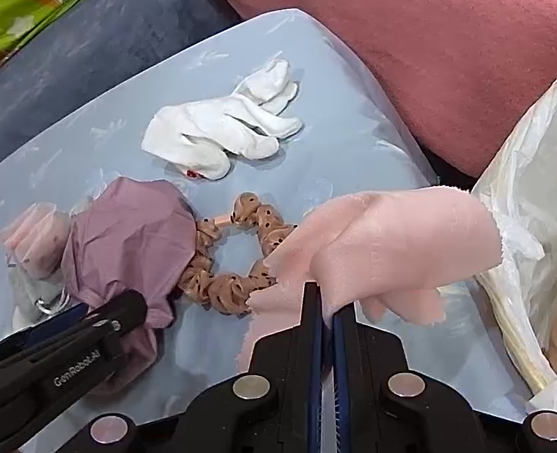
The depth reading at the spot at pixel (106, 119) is 44.0 centimetres.
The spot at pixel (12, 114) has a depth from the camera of 63.1 centimetres.
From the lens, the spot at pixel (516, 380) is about 16.4 centimetres away.
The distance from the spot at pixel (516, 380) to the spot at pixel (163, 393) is 17.6 centimetres.
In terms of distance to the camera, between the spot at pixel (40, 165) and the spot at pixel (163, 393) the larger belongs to the spot at pixel (40, 165).
